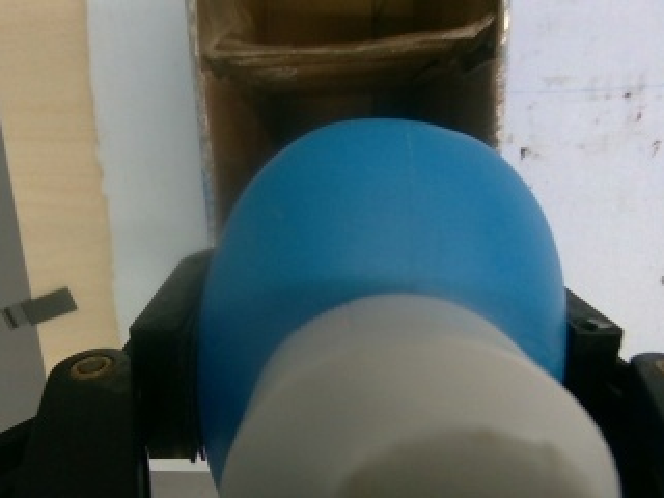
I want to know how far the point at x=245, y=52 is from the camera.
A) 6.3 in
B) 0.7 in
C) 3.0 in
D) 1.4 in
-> A
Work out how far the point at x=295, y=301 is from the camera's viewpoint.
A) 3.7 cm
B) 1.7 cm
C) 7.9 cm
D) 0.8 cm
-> C
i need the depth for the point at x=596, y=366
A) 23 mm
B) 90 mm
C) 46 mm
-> B
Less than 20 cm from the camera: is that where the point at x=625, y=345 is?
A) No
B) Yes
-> A
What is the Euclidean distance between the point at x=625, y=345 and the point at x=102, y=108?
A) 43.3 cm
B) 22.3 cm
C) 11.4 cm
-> A
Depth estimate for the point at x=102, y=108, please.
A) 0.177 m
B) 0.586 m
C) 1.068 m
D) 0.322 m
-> D
